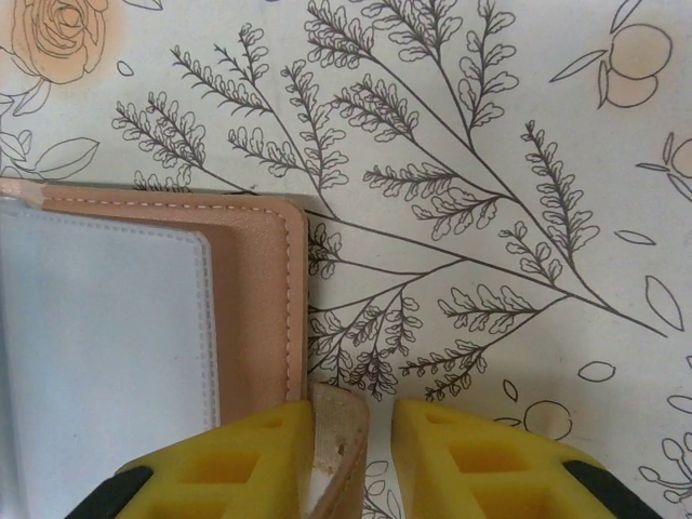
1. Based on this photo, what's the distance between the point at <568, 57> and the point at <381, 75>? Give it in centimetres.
3.3
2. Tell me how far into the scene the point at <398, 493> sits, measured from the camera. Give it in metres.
0.095
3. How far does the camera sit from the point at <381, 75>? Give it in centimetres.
8.2
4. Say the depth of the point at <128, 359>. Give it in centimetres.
9.2
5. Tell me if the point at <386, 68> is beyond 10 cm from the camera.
No.
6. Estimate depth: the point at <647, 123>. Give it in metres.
0.072
